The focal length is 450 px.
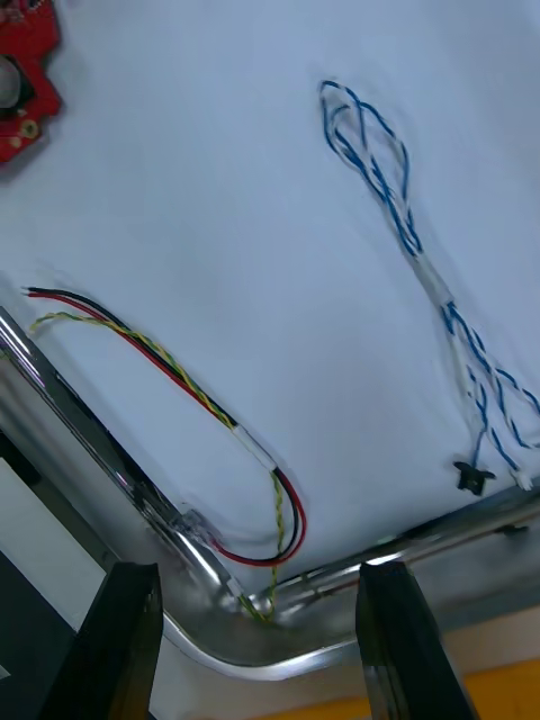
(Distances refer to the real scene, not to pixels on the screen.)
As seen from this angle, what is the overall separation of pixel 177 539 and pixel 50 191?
0.158 metres

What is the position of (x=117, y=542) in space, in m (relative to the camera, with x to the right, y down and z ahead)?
(-0.066, 0.085, 0.205)

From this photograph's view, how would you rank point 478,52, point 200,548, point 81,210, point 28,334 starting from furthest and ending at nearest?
point 200,548 → point 28,334 → point 81,210 → point 478,52

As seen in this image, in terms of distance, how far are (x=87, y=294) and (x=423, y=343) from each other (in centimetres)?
12.9

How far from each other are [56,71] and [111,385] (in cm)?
11.5

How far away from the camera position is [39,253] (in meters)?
0.172

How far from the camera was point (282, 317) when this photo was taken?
163 millimetres

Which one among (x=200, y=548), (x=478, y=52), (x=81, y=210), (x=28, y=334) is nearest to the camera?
(x=478, y=52)

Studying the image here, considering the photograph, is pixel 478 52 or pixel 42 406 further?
pixel 42 406

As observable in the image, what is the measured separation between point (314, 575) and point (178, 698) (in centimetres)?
14.2

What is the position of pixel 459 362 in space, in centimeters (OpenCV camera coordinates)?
(7.1, 0.1, 15.7)

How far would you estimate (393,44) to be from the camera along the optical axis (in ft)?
0.419

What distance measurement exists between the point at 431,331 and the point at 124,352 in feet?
0.388

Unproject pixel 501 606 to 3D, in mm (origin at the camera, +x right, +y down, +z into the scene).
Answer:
(87, 89, 159)

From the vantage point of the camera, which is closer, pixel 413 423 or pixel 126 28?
pixel 126 28

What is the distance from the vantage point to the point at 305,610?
0.670ft

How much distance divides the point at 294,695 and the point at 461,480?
0.549ft

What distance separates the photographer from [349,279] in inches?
6.06

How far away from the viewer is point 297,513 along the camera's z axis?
194 mm

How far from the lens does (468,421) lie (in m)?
0.164

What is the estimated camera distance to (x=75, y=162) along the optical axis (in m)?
0.156

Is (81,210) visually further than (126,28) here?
Yes

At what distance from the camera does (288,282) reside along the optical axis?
0.519 feet
